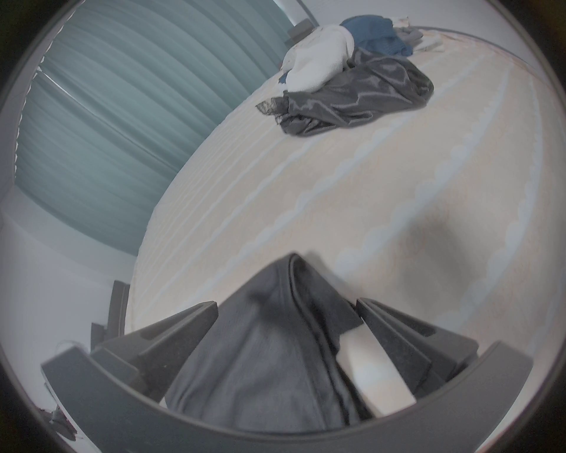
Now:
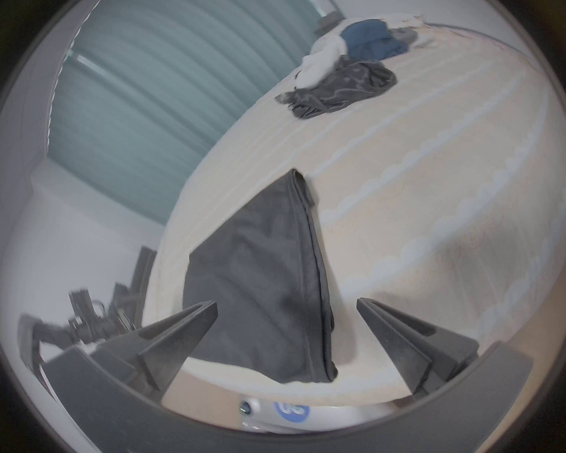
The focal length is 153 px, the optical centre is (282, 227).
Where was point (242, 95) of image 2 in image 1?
[211, 113]
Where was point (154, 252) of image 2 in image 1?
[127, 286]
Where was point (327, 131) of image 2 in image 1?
[359, 162]
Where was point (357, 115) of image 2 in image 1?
[403, 136]
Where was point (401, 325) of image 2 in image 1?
on the gripper
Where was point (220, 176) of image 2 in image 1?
[187, 215]
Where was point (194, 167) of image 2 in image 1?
[164, 192]
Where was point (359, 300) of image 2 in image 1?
on the gripper
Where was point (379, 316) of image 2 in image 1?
on the gripper
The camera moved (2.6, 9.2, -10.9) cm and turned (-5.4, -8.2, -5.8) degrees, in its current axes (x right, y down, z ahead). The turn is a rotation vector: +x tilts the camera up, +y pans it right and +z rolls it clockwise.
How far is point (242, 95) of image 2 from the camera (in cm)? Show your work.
Match in image 1: (211, 113)
Lens distortion: too large to triangulate
Depth by eye: about 111.9 cm
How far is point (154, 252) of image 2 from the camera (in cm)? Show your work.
Match in image 1: (127, 286)
Lens distortion: too large to triangulate
Depth by eye: about 189.2 cm
